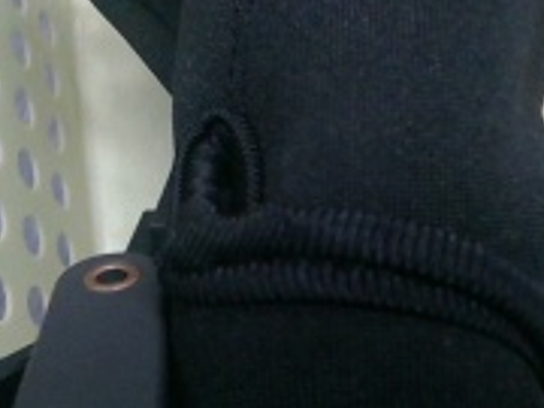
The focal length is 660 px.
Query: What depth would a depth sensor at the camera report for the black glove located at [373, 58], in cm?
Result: about 6.9 cm
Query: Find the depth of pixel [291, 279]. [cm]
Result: about 6.6 cm
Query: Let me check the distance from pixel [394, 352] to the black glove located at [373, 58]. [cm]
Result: about 3.0 cm
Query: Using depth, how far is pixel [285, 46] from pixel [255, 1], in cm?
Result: about 0.6 cm
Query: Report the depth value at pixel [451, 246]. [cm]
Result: about 6.5 cm
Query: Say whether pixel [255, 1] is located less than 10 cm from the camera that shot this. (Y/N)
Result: Y
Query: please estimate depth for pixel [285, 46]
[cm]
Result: about 7.2 cm
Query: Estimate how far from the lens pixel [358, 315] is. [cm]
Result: about 6.5 cm
